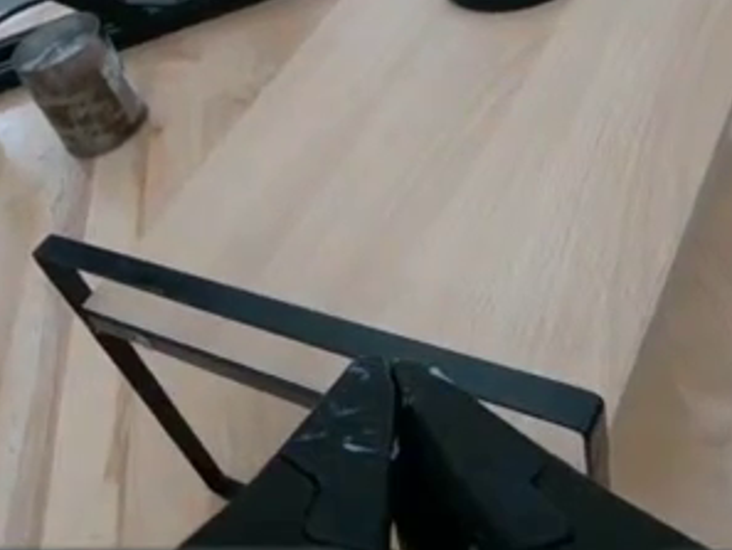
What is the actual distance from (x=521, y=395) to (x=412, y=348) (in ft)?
0.103

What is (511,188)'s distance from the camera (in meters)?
0.298

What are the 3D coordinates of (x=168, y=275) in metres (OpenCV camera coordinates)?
(-0.065, 0.000, 0.257)

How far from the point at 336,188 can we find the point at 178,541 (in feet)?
0.678

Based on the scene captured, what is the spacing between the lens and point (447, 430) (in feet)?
0.268

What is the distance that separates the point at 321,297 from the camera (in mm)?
285

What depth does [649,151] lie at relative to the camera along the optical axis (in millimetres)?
292

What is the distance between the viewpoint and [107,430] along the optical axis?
462 millimetres

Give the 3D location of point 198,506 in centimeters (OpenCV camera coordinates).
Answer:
(-8.8, 12.1, 41.5)

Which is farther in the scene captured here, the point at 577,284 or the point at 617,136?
the point at 617,136

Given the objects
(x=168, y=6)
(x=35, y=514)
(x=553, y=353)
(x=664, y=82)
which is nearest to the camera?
(x=553, y=353)

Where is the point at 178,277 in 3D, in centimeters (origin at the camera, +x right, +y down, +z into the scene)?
(-6.1, 0.1, 25.4)

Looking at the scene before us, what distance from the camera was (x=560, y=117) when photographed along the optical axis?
31.7 cm

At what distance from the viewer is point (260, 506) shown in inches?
2.59

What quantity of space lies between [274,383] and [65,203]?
43.4cm

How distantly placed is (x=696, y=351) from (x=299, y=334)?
25.6 centimetres

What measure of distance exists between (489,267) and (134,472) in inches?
10.31

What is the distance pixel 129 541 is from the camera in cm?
41.1

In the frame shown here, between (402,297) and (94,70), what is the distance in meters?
0.439

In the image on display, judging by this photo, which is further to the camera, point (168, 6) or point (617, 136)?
point (168, 6)

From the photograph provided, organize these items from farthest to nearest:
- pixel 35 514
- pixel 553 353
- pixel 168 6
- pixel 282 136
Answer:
pixel 168 6 → pixel 35 514 → pixel 282 136 → pixel 553 353

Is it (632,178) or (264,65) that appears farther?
(264,65)

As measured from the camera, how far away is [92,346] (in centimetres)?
51.1
